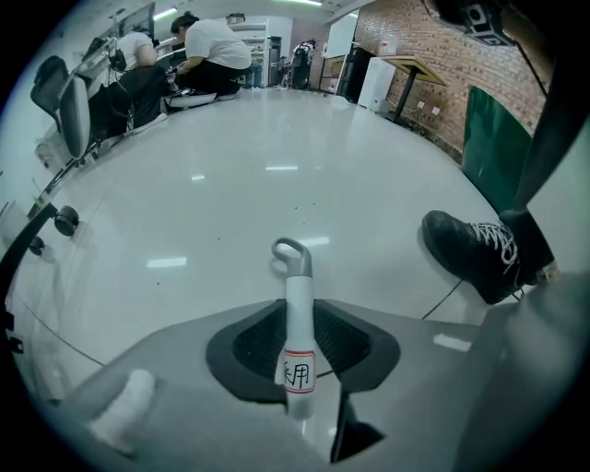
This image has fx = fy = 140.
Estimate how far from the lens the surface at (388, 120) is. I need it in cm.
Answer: Roughly 113.5 cm.
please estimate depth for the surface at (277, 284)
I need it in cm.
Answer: Roughly 12.9 cm.
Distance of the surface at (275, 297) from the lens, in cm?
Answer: Roughly 12.9 cm.
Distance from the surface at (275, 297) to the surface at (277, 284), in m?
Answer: Roughly 0.014 m.
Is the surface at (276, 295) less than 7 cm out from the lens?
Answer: No.
